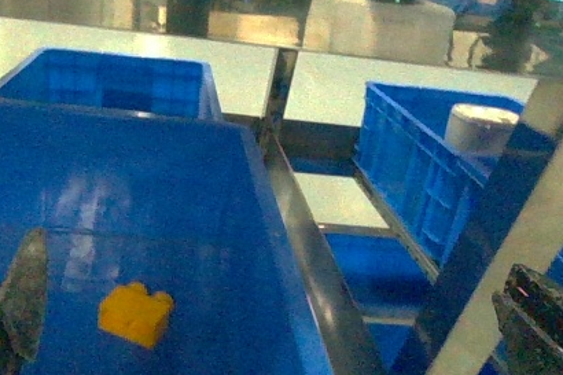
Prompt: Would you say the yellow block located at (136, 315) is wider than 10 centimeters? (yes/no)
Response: no

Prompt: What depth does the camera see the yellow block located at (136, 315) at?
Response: Estimated at 55.6 centimeters.

